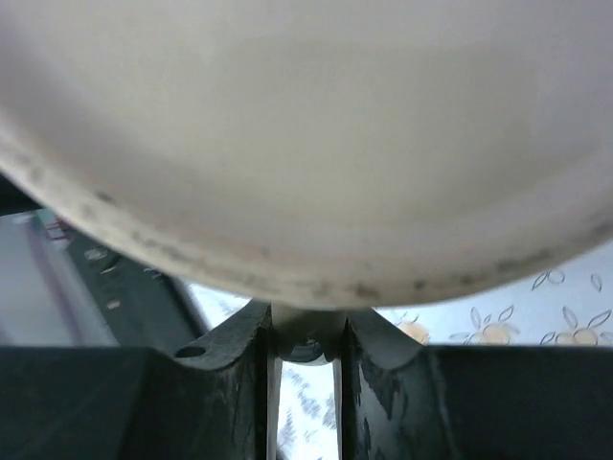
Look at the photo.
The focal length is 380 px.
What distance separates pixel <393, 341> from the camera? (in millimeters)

Roughly 79 mm from the viewpoint.

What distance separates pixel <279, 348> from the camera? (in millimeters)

Roughly 91 mm from the viewpoint.

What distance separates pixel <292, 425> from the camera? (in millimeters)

Roughly 282 mm from the viewpoint.

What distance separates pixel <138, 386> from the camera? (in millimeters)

Roughly 32 mm from the viewpoint.

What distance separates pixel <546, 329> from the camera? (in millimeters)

Roughly 176 mm from the viewpoint.

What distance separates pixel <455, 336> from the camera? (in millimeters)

Roughly 200 mm from the viewpoint.

